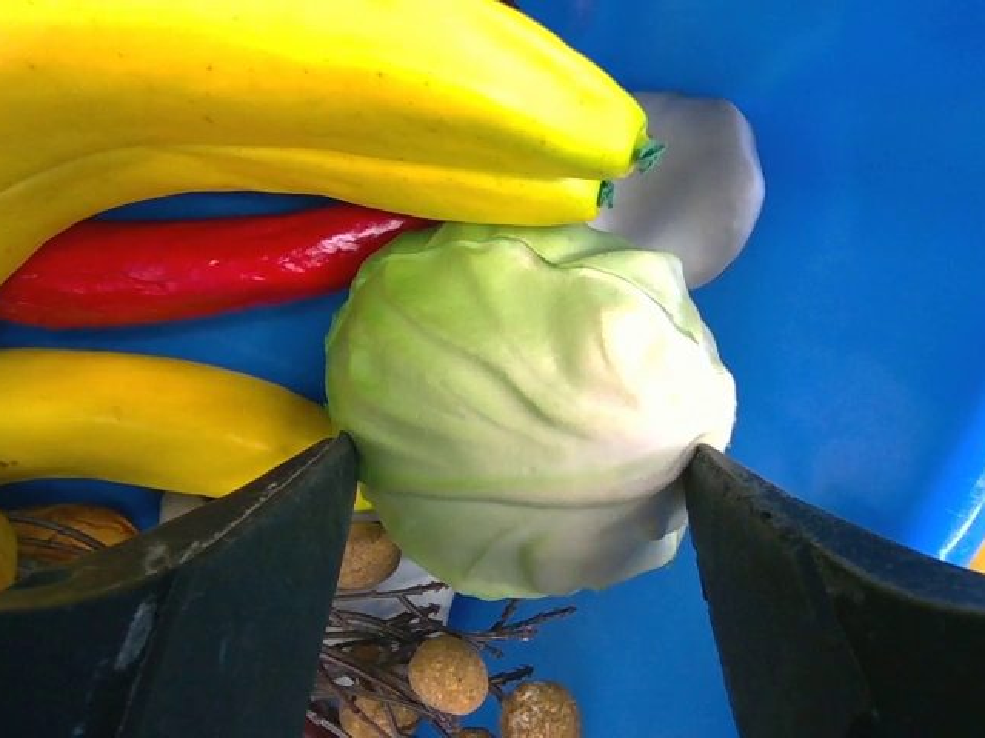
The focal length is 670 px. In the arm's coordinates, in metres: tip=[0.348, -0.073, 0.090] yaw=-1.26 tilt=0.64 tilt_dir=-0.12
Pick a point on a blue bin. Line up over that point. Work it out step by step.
Blue bin: at (971, 123)
Spot straight below the gripper: (518, 459)
Offset right in the picture ≈ 0.080 m
Offset up in the picture ≈ 0.070 m
Picture right, in the arm's axes = (cos(yaw), sin(yaw)) = (cos(-1.26), sin(-1.26)) = (0.306, -0.952)
Picture up, in the arm's axes = (-sin(yaw), cos(yaw)) = (0.952, 0.306)
Move = offset right × picture right + offset up × picture up = 0.080 × (0.306, -0.952) + 0.070 × (0.952, 0.306) = (0.091, -0.055) m
Target = tip + move = (0.348, -0.073) + (0.091, -0.055) = (0.439, -0.128) m
Length of the move = √(0.091² + (-0.055)²) = 0.106 m
Already lined up (within 0.02 m)? 0.106 ≥ 0.02, so no
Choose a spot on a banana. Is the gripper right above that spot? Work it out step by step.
Banana: at (165, 423)
Spot straight below the gripper: (518, 459)
Offset right in the picture ≈ -0.079 m
Offset up in the picture ≈ 0.003 m
Picture right, in the arm's axes = (cos(yaw), sin(yaw)) = (cos(-1.26), sin(-1.26)) = (0.306, -0.952)
Picture up, in the arm's axes = (-sin(yaw), cos(yaw)) = (0.952, 0.306)
Move = offset right × picture right + offset up × picture up = -0.079 × (0.306, -0.952) + 0.003 × (0.952, 0.306) = (-0.021, 0.076) m
Target = tip + move = (0.348, -0.073) + (-0.021, 0.076) = (0.327, 0.003) m
Length of the move = √((-0.021)² + 0.076²) = 0.079 m
Lined up (within 0.02 m)? 0.079 ≥ 0.02, so no
